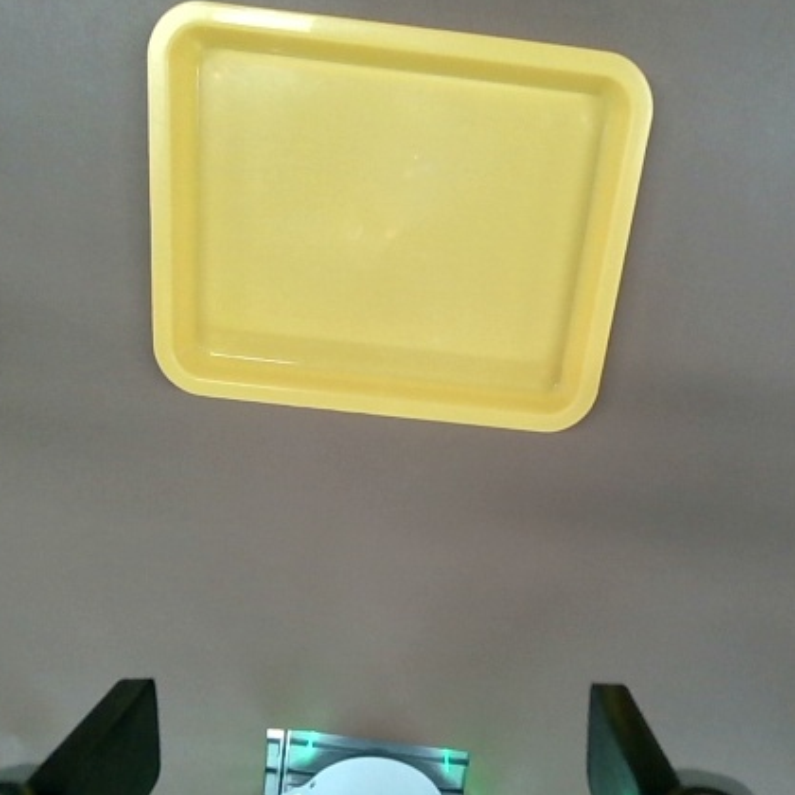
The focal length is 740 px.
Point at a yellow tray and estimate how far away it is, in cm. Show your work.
Pixel: (400, 212)
Endpoints: (150, 192), (626, 248)
Span in pixels = √((626 - 150)² + (248 - 192)²) = 479 px
Physical span ≈ 33.5 cm
Distance = focal length × physical span / span in pixels = 740 × 33.5 / 479 = 51.8 cm
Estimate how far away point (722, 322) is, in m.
0.558
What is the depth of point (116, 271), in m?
0.550
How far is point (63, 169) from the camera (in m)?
0.525
